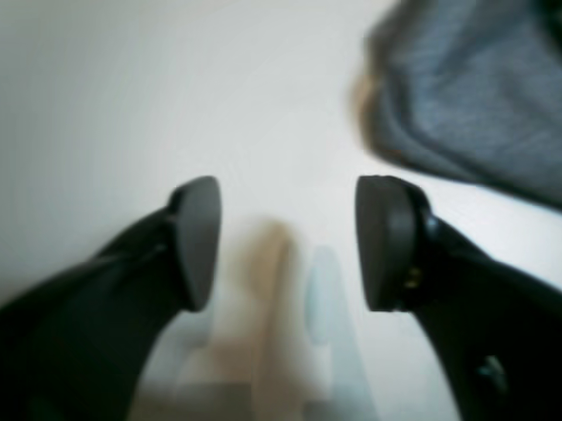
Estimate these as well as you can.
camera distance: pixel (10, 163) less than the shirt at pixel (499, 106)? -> No.
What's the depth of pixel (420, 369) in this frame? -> Roughly 13.9 centimetres from the viewpoint.
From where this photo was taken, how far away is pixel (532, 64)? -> About 15.7 centimetres.
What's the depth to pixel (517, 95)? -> Pixel (517, 95) sits about 15.5 centimetres away.
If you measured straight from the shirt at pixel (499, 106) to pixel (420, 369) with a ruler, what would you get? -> It comes to 13.4 centimetres.
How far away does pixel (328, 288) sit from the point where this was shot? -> The camera is 15.1 centimetres from pixel (328, 288).
